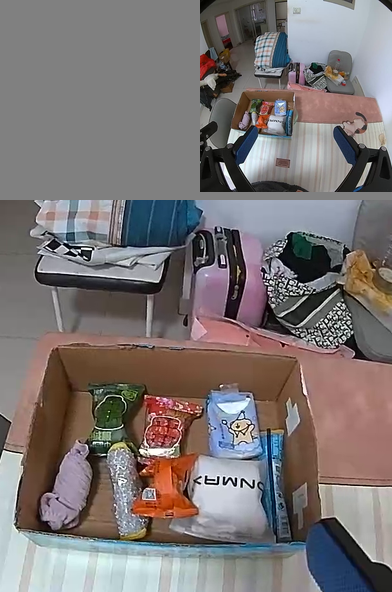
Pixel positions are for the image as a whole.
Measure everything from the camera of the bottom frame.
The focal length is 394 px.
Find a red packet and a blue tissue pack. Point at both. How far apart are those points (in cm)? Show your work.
Red packet: pixel (167, 425), depth ≈ 54.2 cm
Blue tissue pack: pixel (232, 418), depth ≈ 54.5 cm
Difference across the image ≈ 9.2 cm
Depth difference = 54.5 - 54.2 = 0.3 cm
Total distance = √(difference across the image² + depth difference²) = √(9.2² + 0.3²) = 9.2 cm
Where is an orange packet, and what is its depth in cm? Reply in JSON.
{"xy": [164, 486], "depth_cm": 44.9}
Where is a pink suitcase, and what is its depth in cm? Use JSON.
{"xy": [227, 276], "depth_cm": 111.9}
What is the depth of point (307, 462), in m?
0.453
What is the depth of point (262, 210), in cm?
118.7
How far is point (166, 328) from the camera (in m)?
1.628
